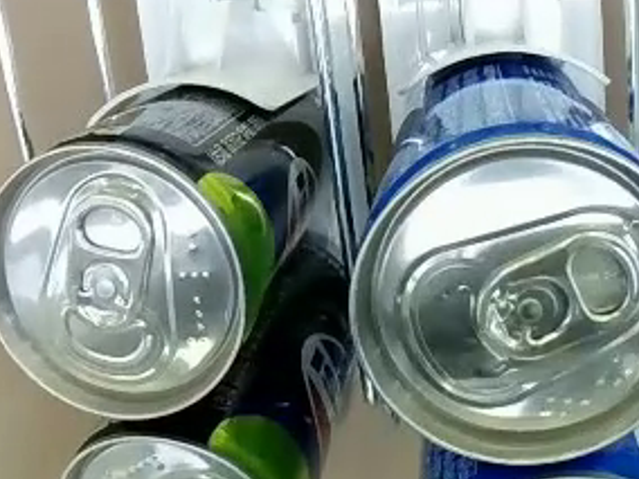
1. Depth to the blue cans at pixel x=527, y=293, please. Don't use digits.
eleven centimetres
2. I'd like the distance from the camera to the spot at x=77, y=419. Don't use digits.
thirty-one centimetres
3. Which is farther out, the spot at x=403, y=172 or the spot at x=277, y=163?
the spot at x=277, y=163
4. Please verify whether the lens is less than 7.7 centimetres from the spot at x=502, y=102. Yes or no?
no
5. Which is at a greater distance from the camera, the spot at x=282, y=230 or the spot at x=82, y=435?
the spot at x=82, y=435
